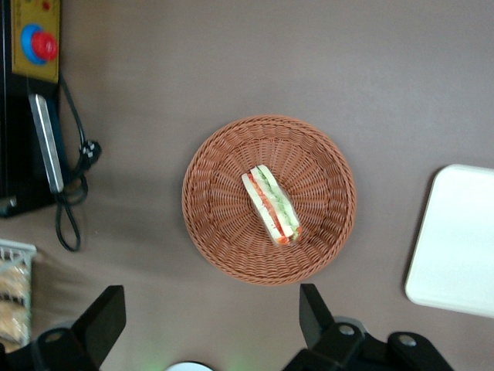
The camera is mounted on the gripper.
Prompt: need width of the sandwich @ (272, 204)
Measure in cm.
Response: 5.0 cm

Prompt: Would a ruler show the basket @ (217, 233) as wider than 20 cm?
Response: Yes

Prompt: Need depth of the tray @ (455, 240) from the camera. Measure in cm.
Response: 54.2 cm

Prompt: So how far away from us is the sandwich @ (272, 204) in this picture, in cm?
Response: 46.8 cm

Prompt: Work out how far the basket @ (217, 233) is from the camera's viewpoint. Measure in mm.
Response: 560 mm

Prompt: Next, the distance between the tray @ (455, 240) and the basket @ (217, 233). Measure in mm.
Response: 437 mm

